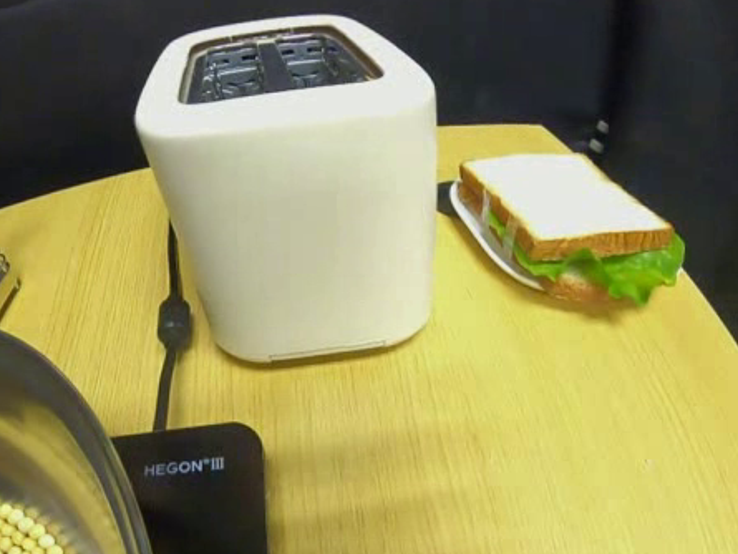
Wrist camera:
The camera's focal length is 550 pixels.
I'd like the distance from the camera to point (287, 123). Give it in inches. 7.5 in
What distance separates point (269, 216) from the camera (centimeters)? 21.6 cm
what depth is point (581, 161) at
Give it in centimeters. 37.3 cm
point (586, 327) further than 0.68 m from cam No
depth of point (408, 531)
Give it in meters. 0.212 m
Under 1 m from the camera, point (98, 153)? Yes
